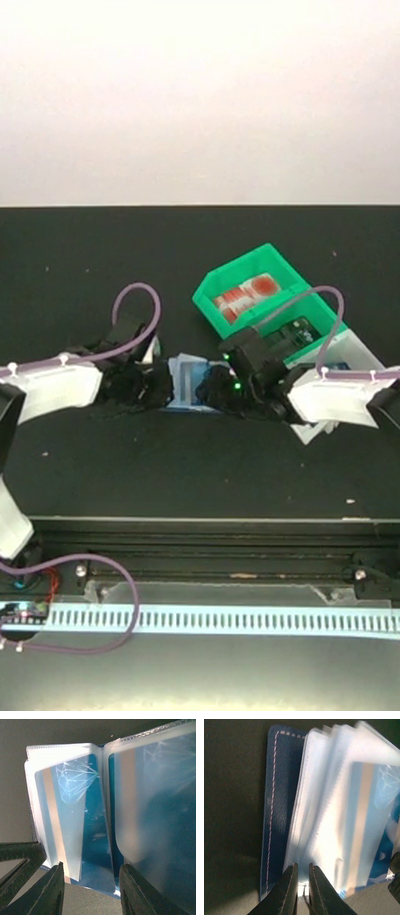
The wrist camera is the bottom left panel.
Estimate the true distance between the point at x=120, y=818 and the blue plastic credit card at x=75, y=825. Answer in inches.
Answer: 1.1 in
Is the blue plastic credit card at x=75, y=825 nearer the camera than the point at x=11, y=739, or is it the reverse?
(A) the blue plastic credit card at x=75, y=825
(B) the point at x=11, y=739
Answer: A
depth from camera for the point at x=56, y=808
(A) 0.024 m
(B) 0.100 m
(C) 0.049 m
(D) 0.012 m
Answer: B
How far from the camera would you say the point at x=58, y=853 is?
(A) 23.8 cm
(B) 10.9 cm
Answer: B
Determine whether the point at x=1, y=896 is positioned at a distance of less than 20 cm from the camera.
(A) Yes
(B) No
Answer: A
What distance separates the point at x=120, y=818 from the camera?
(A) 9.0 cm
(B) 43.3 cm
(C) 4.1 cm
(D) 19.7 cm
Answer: A
